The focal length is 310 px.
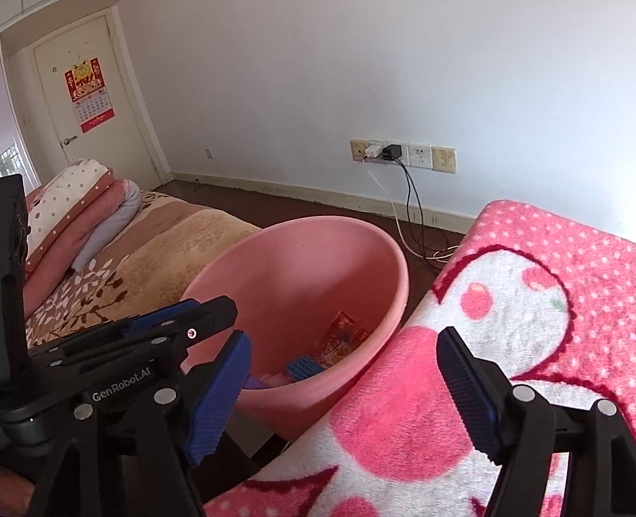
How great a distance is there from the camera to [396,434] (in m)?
0.168

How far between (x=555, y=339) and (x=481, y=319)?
63 mm

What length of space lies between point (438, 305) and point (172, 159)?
9.660 ft

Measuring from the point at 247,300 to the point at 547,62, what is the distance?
2.849 ft

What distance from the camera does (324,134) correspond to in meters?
1.237

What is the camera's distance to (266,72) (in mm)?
1219

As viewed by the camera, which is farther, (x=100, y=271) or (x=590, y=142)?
(x=590, y=142)

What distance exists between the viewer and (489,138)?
2.540 ft

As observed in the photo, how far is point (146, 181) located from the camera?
2.748 metres

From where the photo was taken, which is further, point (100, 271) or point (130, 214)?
point (130, 214)

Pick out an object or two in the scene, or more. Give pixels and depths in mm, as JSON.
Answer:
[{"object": "pink blanket", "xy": [601, 314], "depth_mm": 170}]

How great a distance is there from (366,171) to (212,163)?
1.368 m

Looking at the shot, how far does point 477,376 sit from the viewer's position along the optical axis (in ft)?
0.253

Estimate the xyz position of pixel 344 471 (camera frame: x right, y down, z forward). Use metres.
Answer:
(0.013, 0.127, 0.154)

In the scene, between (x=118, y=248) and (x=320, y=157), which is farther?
(x=320, y=157)

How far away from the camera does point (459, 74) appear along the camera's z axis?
712 millimetres

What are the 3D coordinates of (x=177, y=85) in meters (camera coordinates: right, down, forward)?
(-1.021, -1.201, 1.804)

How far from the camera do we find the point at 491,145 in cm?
78.3
